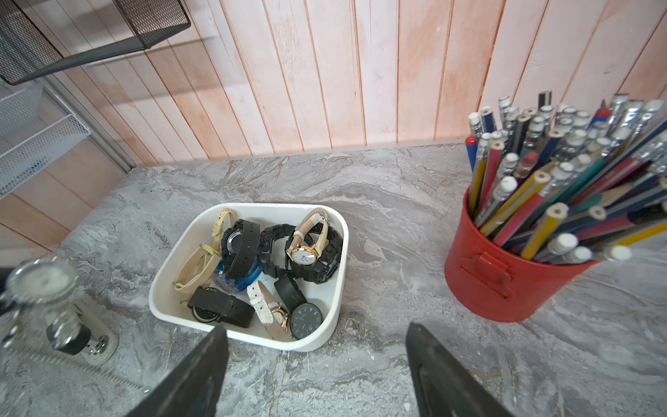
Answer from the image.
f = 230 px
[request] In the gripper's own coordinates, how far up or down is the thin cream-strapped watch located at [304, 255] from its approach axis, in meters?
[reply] 0.084 m down.
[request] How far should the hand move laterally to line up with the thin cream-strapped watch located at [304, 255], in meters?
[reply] 0.020 m to the left.
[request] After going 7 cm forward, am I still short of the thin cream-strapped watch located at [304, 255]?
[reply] Yes.
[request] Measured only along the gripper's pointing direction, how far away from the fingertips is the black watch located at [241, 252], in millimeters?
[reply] Approx. 169 mm.
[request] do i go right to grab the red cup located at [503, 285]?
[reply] Yes.
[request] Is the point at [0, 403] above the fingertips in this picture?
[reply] No.
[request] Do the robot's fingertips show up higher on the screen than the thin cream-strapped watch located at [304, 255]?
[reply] No.
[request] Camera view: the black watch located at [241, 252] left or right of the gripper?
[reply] Left.
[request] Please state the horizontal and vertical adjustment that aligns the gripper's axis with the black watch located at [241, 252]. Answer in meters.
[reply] 0.098 m to the left and 0.088 m down.
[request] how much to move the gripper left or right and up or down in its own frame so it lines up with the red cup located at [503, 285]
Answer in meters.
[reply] 0.152 m to the right and 0.055 m down.
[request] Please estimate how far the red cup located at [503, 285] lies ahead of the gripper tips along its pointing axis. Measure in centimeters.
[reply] Approx. 8.5 cm.
